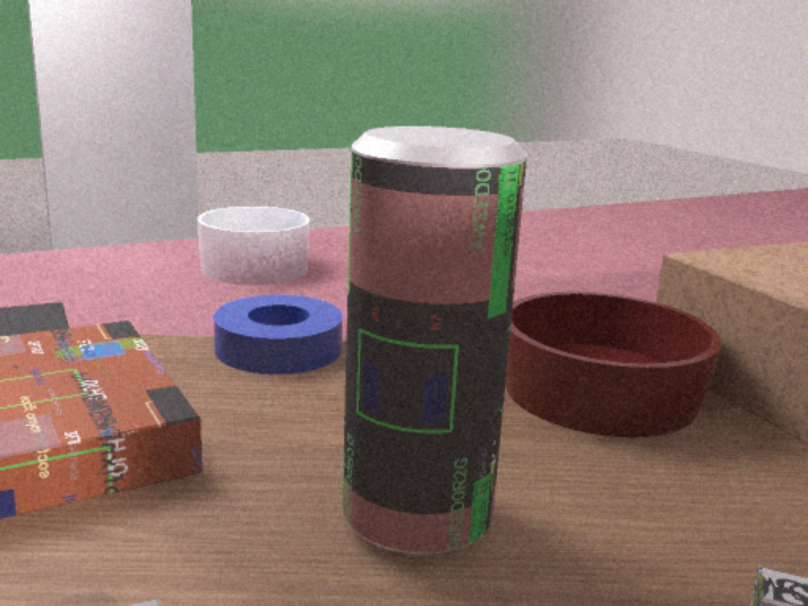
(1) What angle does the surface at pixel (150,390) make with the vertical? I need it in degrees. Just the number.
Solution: 90
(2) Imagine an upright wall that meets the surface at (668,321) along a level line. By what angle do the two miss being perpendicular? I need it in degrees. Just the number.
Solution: 87
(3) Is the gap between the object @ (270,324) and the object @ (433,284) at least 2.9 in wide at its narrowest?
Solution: yes
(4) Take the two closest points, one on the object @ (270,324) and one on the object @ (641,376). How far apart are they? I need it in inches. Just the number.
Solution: 3.3
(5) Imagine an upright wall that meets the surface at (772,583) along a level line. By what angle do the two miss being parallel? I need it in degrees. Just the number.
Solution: 90
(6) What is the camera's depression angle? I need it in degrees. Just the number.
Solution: 19
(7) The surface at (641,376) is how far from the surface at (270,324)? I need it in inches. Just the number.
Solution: 7.9
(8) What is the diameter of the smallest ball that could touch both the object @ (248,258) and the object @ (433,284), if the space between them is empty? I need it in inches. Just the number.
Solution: 9.8
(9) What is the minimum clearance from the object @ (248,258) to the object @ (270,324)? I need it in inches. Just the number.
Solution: 3.0
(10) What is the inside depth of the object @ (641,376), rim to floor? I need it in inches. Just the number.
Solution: 1.1
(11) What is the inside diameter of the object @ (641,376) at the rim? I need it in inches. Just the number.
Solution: 3.6
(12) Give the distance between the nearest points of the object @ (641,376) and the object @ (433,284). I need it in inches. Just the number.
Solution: 2.7
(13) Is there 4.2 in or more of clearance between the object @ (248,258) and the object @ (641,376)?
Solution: yes
